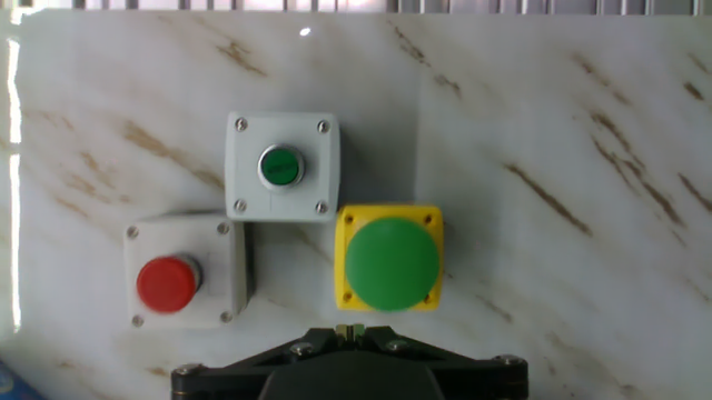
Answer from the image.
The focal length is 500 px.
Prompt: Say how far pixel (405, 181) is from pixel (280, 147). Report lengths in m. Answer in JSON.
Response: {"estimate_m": 0.122}

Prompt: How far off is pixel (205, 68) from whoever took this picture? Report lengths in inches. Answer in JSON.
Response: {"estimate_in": 15.2}

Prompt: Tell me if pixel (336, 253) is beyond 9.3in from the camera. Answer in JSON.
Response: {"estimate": true}

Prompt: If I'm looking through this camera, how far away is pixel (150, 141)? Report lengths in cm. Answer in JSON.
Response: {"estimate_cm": 38.8}

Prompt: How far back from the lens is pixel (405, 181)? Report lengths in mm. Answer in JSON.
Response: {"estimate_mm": 396}

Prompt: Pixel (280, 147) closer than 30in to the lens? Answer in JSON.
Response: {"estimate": true}

